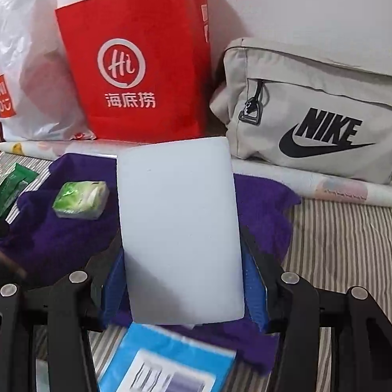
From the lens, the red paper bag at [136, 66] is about 34 cm away.
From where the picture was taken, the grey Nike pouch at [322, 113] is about 28 cm away.
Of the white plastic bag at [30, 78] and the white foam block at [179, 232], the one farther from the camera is the white plastic bag.
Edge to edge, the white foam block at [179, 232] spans 5 cm.
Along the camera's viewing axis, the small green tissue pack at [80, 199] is 32 cm out.
